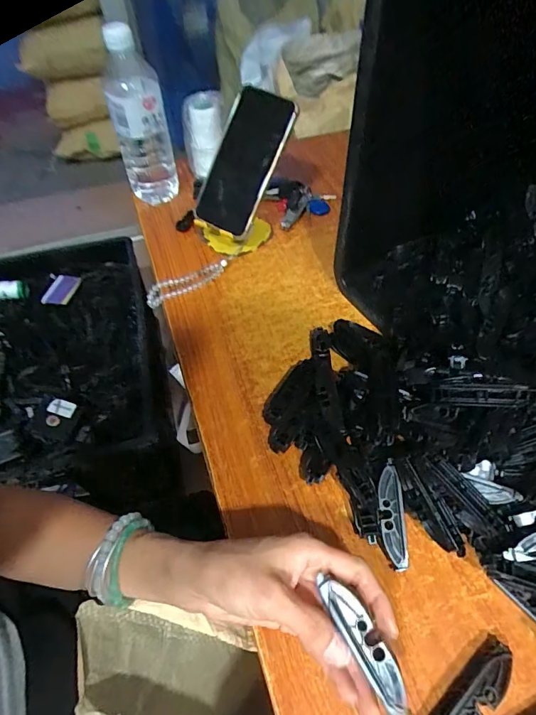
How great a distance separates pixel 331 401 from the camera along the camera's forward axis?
1.259ft

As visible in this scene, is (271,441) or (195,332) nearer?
(271,441)

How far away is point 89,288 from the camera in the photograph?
41.35 inches

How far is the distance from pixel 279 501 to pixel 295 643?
101mm

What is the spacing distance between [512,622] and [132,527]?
0.284 meters

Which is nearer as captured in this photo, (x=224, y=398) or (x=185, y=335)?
(x=224, y=398)

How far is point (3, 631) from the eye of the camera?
1.097 feet

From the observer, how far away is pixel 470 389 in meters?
0.332

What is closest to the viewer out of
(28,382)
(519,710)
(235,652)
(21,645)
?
(519,710)

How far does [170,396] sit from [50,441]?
21.6cm

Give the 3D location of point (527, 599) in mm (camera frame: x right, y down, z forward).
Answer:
(184, 171, 295)

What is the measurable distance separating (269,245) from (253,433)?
0.922 ft

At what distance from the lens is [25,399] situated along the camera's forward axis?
0.820 meters

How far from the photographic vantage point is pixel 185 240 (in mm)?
581

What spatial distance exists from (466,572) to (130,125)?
0.621 m

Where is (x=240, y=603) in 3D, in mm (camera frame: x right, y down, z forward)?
(-16, 147, 249)

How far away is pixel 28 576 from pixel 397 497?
29.5 cm

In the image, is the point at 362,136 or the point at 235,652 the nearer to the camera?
the point at 362,136

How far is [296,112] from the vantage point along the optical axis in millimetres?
505

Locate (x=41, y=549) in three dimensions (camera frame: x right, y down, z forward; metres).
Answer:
(-0.171, 0.145, 0.315)

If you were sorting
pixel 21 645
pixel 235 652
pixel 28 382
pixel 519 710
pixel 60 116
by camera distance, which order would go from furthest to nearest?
pixel 60 116 > pixel 28 382 > pixel 235 652 > pixel 21 645 > pixel 519 710

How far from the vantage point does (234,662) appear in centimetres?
43.8

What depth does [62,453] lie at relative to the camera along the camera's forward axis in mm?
706
